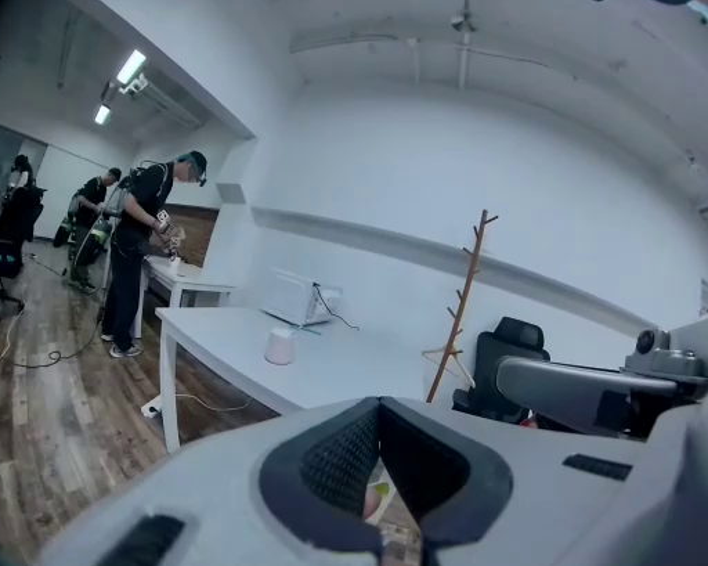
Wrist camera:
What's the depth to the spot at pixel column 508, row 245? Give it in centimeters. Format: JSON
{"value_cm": 116.9}
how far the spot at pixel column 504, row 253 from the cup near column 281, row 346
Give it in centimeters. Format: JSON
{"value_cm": 138.9}
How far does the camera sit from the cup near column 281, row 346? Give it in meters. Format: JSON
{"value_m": 0.591}
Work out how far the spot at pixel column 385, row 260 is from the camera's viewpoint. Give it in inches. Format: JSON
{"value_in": 60.5}
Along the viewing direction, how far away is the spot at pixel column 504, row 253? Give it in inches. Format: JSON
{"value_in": 46.2}
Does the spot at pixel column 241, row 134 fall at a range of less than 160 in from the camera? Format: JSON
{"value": true}
